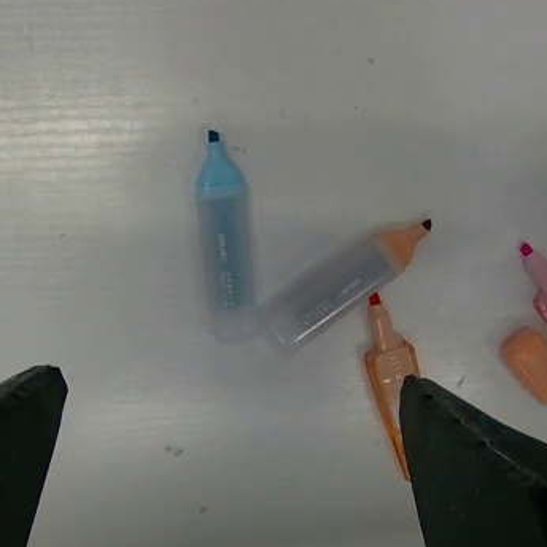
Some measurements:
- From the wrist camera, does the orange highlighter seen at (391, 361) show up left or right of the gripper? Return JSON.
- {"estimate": "right"}
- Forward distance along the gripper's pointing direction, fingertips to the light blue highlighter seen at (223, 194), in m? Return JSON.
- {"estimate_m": 0.152}
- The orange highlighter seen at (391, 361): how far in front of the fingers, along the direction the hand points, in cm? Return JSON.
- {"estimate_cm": 11.0}
